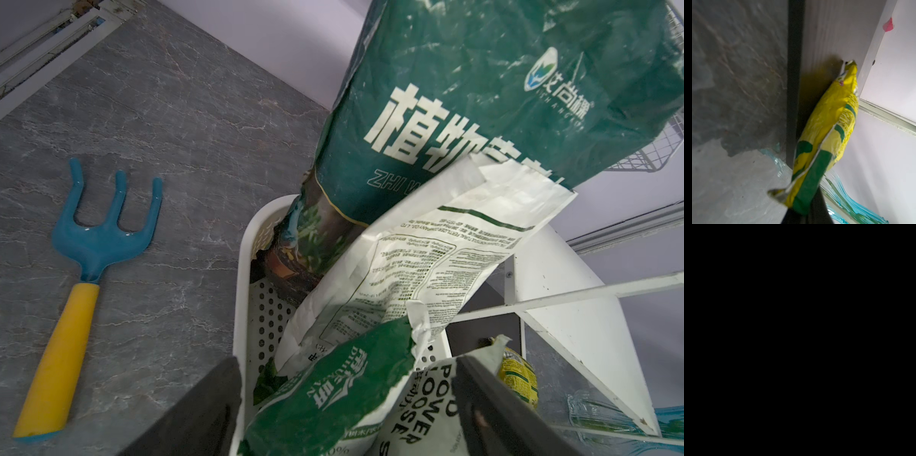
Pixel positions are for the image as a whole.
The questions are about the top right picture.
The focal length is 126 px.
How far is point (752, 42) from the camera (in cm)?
5.8
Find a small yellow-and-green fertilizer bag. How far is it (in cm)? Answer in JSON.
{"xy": [831, 126], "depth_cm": 9.1}
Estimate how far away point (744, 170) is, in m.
0.094
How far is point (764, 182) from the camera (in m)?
0.131
